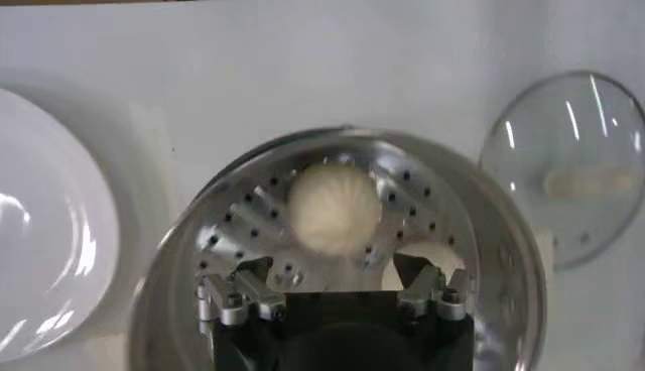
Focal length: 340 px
Q1. How far off is the baozi from whoever took this picture?
A1. 9.5 inches.

Q2. Test: the baozi width greater than 5.4 inches? True or false?
A2. False.

Q3. What is the distance between the baozi at column 334, row 208 and the steamer at column 485, row 218, measured point to point?
A3. 5.1 inches.

Q4. hey which is further back, the plate or the steamer
A4. The plate.

